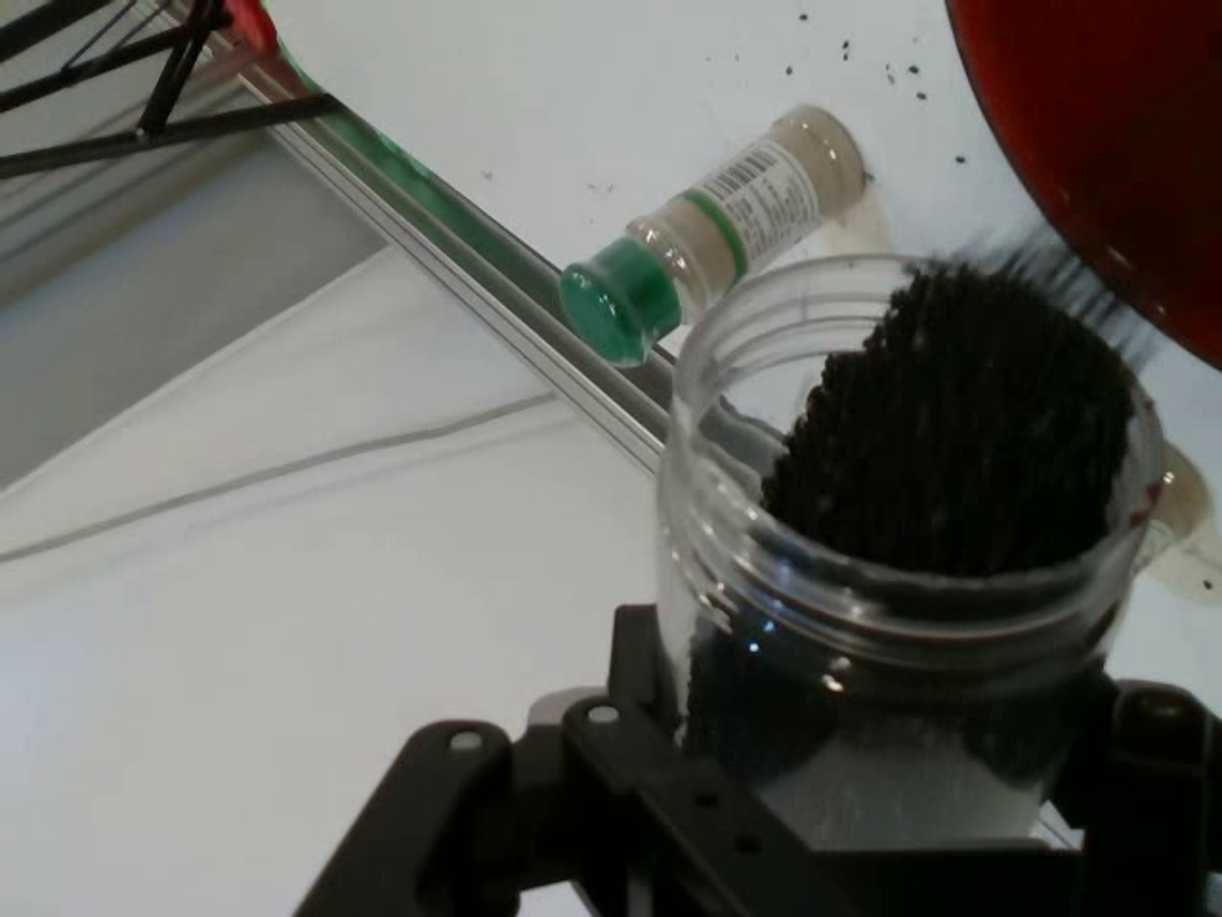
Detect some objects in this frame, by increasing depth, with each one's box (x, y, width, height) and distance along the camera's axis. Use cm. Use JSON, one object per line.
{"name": "red bowl", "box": [947, 0, 275, 369], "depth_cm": 23.0}
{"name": "spice bottle green cap", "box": [559, 237, 123, 130], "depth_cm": 35.0}
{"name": "black wire rack", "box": [0, 0, 340, 180], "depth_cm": 111.6}

